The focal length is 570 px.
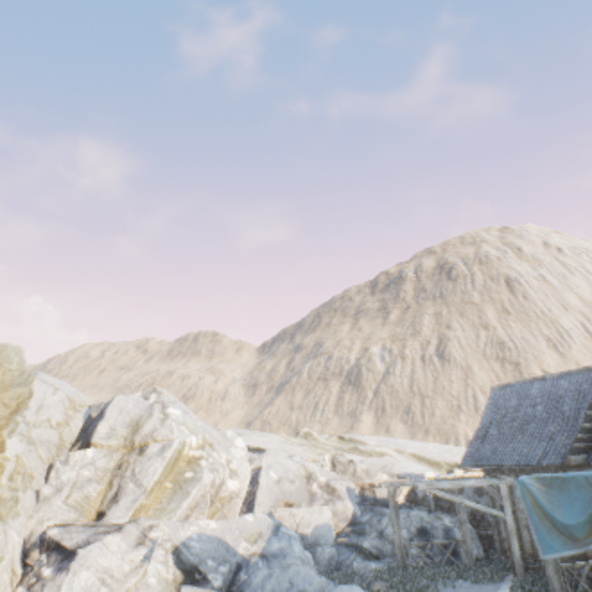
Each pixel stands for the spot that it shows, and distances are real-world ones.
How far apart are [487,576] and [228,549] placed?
8.36 metres

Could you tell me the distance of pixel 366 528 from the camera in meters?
24.8

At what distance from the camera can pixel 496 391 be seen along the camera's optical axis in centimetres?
2526

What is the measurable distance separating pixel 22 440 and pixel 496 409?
18.7 metres

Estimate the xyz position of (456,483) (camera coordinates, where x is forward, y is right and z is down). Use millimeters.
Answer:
(20466, 5247, 6137)

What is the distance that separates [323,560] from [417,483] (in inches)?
219

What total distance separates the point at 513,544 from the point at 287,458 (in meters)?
10.8

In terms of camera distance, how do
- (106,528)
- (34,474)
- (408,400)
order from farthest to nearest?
(408,400) > (34,474) > (106,528)

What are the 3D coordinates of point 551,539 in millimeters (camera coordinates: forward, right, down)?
(15619, 6283, 5955)

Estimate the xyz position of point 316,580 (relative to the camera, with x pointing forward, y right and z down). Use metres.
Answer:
(18.48, 0.51, 8.44)

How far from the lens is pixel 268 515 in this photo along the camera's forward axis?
22078 millimetres

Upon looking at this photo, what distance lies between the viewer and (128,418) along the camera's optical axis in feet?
81.9

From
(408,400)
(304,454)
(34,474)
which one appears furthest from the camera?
(408,400)

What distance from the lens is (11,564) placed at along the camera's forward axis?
18307 millimetres

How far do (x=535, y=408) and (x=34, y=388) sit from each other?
20396 millimetres

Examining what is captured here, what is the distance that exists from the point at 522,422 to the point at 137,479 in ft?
47.5

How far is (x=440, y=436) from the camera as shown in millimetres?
73330

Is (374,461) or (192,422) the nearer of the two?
(192,422)

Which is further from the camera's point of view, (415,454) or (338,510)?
(415,454)

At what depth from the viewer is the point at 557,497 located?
51.5 feet

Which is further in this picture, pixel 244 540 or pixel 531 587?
pixel 244 540

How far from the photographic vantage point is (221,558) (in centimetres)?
1941

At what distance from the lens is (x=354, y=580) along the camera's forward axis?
20359 millimetres
